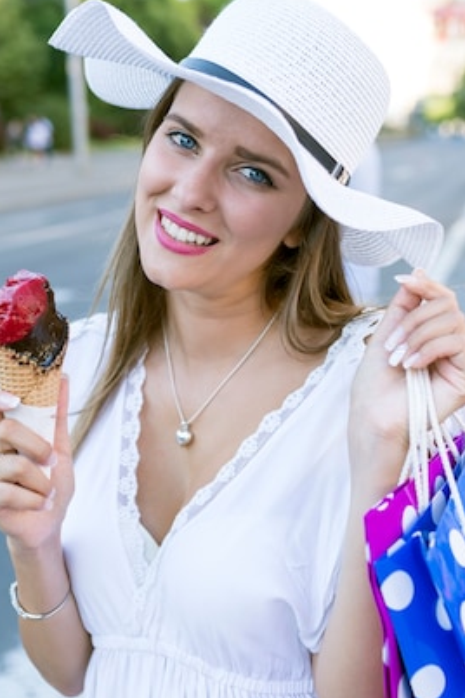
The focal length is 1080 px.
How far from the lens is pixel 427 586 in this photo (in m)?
1.11

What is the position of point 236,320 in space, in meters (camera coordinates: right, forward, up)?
(0.01, 1.77, 0.05)

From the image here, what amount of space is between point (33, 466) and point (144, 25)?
65.6 m

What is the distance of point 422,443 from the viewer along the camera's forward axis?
1.26 m

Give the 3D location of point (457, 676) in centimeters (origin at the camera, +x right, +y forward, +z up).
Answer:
(23, 111, -34)

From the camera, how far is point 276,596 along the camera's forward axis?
148cm

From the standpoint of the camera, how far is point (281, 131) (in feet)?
4.75

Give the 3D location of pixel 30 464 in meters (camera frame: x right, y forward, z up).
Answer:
(-0.27, 1.44, -0.15)

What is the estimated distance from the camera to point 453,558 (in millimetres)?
1098

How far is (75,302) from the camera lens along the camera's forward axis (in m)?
2.79

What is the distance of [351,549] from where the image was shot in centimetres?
137

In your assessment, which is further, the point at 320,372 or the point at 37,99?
the point at 37,99

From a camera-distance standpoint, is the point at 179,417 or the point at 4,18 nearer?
the point at 179,417

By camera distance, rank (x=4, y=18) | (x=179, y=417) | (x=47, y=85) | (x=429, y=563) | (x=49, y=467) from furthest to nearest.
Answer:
(x=47, y=85), (x=4, y=18), (x=179, y=417), (x=49, y=467), (x=429, y=563)

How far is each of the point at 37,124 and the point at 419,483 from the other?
1631 inches

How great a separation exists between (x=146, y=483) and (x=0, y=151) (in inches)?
1719

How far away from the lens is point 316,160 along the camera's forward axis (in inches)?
58.8

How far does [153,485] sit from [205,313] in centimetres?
29

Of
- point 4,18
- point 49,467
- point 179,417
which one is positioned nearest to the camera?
point 49,467

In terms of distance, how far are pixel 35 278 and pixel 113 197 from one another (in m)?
25.6

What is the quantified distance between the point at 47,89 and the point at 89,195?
32.0m

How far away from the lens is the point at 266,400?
5.50ft

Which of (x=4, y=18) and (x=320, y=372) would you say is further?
(x=4, y=18)
